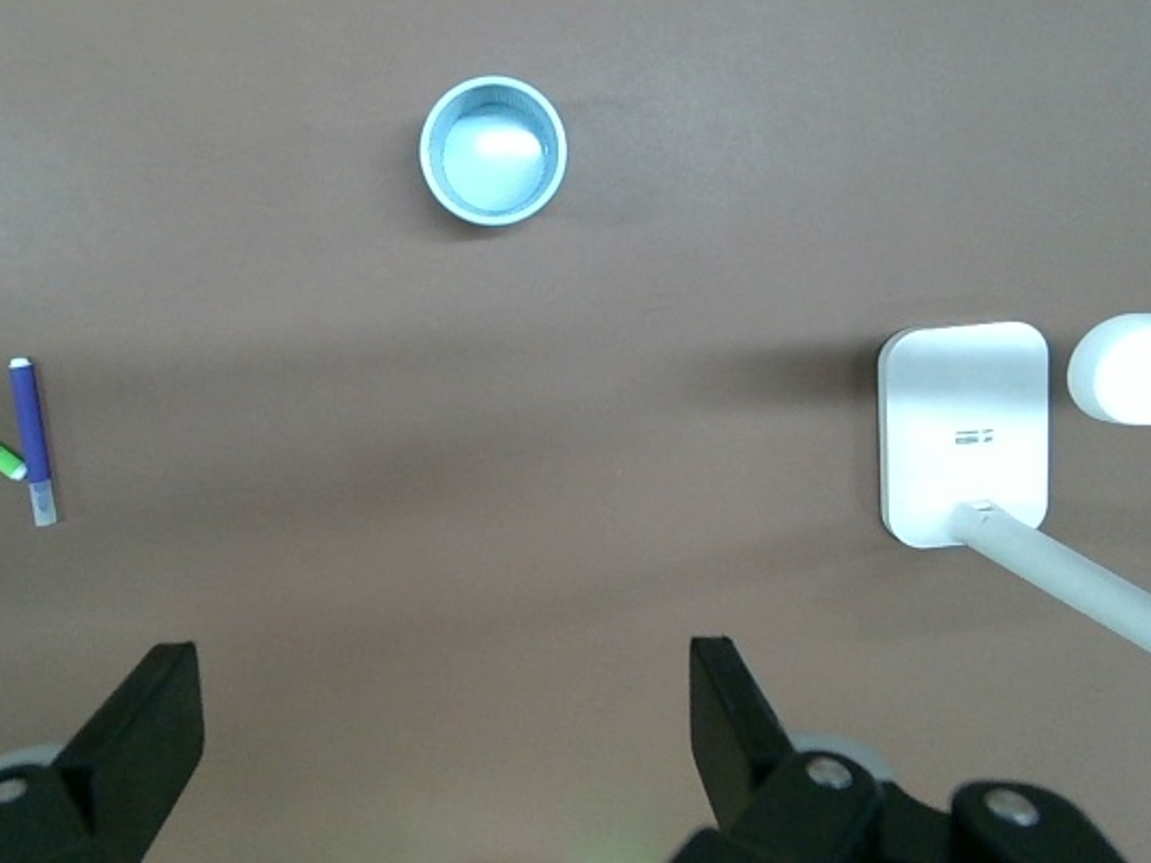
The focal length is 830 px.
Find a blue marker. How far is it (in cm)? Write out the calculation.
Position in the image: (20, 368)
Opposite edges: (20, 357), (46, 524)
Span in pixels = sqrt((46 - 20)^2 + (524 - 357)^2) = 169 px
Real span: about 13.4 cm
Distance = focal length * real span / span in pixels = 830 * 13.4 / 169 = 65.8 cm
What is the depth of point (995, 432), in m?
0.610
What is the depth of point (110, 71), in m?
0.601
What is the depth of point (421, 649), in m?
0.666
